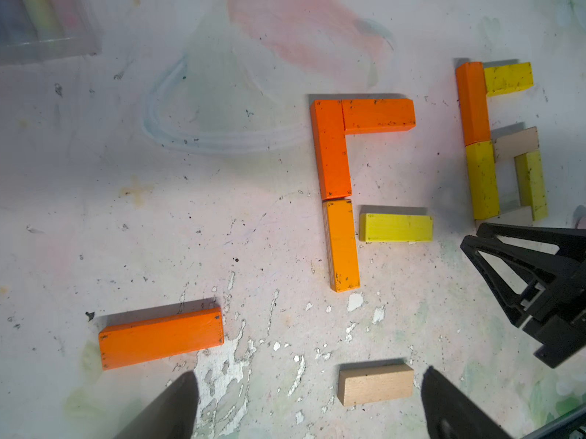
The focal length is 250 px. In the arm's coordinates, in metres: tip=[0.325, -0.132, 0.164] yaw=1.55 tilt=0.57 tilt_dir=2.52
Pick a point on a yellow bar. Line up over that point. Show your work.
Yellow bar: at (396, 228)
Spot straight below the gripper: (255, 290)
Offset right in the picture ≈ 0.150 m
Offset up in the picture ≈ 0.056 m
Picture right, in the arm's axes = (cos(yaw), sin(yaw)) = (cos(1.55), sin(1.55)) = (0.021, 1.000)
Picture up, in the arm's axes = (-sin(yaw), cos(yaw)) = (-1.000, 0.021)
Move = offset right * picture right + offset up * picture up = 0.150 * (0.021, 1.000) + 0.056 * (-1.000, 0.021) = (-0.053, 0.151) m
New position = tip + move = (0.325, -0.132) + (-0.053, 0.151) = (0.272, 0.019) m
Distance to move = sqrt((-0.053)^2 + 0.151^2) = 0.160 m
Lined up already (within 0.02 m)? 0.160 >= 0.02, so no
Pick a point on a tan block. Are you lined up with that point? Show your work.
Tan block: at (375, 384)
Spot straight below the gripper: (255, 290)
Offset right in the picture ≈ 0.126 m
Offset up in the picture ≈ -0.101 m
Picture right, in the arm's axes = (cos(yaw), sin(yaw)) = (cos(1.55), sin(1.55)) = (0.021, 1.000)
Picture up, in the arm's axes = (-sin(yaw), cos(yaw)) = (-1.000, 0.021)
Move = offset right * picture right + offset up * picture up = 0.126 * (0.021, 1.000) + (-0.101) * (-1.000, 0.021) = (0.104, 0.124) m
New position = tip + move = (0.325, -0.132) + (0.104, 0.124) = (0.429, -0.008) m
Distance to move = sqrt(0.104^2 + 0.124^2) = 0.162 m
Lined up (within 0.02 m)? 0.162 >= 0.02, so no
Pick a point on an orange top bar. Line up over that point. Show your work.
Orange top bar: at (378, 115)
Spot straight below the gripper: (255, 290)
Offset right in the picture ≈ 0.123 m
Offset up in the picture ≈ 0.167 m
Picture right, in the arm's axes = (cos(yaw), sin(yaw)) = (cos(1.55), sin(1.55)) = (0.021, 1.000)
Picture up, in the arm's axes = (-sin(yaw), cos(yaw)) = (-1.000, 0.021)
Move = offset right * picture right + offset up * picture up = 0.123 * (0.021, 1.000) + 0.167 * (-1.000, 0.021) = (-0.164, 0.127) m
New position = tip + move = (0.325, -0.132) + (-0.164, 0.127) = (0.161, -0.005) m
Distance to move = sqrt((-0.164)^2 + 0.127^2) = 0.207 m
Lined up already (within 0.02 m)? 0.207 >= 0.02, so no
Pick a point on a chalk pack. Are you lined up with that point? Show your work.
Chalk pack: at (22, 30)
Spot straight below the gripper: (255, 290)
Offset right in the picture ≈ -0.160 m
Offset up in the picture ≈ 0.183 m
Picture right, in the arm's axes = (cos(yaw), sin(yaw)) = (cos(1.55), sin(1.55)) = (0.021, 1.000)
Picture up, in the arm's axes = (-sin(yaw), cos(yaw)) = (-1.000, 0.021)
Move = offset right * picture right + offset up * picture up = -0.160 * (0.021, 1.000) + 0.183 * (-1.000, 0.021) = (-0.186, -0.156) m
New position = tip + move = (0.325, -0.132) + (-0.186, -0.156) = (0.139, -0.288) m
Distance to move = sqrt((-0.186)^2 + (-0.156)^2) = 0.243 m
Lined up (within 0.02 m)? 0.243 >= 0.02, so no
